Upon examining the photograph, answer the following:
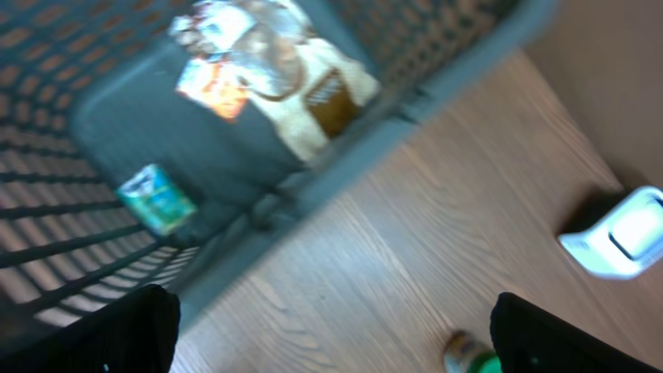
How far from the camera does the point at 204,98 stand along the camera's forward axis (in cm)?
39.6

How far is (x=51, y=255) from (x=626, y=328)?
76.4 cm

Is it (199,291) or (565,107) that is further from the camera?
(565,107)

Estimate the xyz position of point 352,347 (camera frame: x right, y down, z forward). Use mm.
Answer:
(27, 222, 465)

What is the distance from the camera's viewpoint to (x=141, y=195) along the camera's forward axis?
0.377 meters

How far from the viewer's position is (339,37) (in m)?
0.445

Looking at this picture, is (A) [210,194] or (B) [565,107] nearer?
(A) [210,194]

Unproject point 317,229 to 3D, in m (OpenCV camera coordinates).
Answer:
(-0.021, 0.058, 0.468)

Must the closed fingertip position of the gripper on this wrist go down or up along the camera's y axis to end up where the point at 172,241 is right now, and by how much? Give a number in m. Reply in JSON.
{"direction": "down", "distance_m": 0.030}

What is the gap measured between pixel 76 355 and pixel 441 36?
338 mm

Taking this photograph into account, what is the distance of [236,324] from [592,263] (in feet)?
1.740

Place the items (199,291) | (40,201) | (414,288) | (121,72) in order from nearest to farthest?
(199,291)
(40,201)
(121,72)
(414,288)

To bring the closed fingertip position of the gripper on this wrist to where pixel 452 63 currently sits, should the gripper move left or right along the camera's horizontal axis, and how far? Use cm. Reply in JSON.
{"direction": "right", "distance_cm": 7.6}

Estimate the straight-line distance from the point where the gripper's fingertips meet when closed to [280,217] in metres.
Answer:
0.093

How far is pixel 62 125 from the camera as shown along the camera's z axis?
1.223ft

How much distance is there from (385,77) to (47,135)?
389 mm

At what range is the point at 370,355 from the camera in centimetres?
46.8

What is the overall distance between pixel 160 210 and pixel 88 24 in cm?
19.8

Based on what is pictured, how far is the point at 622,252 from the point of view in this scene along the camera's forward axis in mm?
474

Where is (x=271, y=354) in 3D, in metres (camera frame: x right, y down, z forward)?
(-0.081, 0.223, 0.446)

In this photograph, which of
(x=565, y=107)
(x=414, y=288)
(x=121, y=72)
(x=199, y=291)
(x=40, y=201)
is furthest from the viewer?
(x=565, y=107)

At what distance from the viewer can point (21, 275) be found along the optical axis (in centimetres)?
20.4

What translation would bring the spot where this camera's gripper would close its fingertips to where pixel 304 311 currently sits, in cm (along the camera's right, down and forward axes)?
(-3.8, 13.5, 36.2)

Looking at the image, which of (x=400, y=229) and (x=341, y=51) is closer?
(x=341, y=51)

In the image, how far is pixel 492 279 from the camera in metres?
0.508

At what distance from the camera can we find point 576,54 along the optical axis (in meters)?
0.498

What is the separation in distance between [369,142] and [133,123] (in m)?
0.343
